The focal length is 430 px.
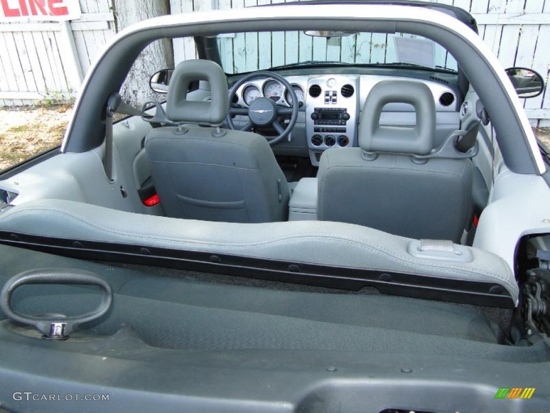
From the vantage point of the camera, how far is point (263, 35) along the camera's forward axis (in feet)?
20.8

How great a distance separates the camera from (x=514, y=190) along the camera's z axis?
157cm

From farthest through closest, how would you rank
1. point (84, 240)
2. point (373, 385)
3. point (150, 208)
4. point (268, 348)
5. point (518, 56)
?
1. point (518, 56)
2. point (150, 208)
3. point (84, 240)
4. point (268, 348)
5. point (373, 385)

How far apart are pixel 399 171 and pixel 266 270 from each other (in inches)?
33.1

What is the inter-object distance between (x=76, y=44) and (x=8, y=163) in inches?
103

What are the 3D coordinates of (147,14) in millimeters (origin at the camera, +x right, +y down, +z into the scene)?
(-1766, -2662, 6004)

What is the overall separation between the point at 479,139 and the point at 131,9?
529 cm

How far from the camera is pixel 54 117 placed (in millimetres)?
6891

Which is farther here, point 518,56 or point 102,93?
point 518,56

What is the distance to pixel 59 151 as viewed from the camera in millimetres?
2021

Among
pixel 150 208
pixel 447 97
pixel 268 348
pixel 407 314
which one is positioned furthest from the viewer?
pixel 447 97

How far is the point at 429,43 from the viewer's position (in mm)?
2785

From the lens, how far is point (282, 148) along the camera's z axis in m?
4.13

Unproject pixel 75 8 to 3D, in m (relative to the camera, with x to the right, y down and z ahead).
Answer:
(-3.02, -2.99, 6.54)

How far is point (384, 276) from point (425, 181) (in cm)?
77

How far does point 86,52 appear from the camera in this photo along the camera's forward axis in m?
6.94

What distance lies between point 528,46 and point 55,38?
7093 millimetres

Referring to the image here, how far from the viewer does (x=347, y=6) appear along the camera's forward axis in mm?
1479

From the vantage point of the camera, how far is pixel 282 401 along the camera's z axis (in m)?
0.67

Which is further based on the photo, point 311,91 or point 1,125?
point 1,125

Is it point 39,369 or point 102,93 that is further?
point 102,93

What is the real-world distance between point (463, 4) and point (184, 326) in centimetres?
633

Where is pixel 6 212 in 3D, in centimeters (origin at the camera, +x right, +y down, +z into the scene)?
(-83, 2, 134)
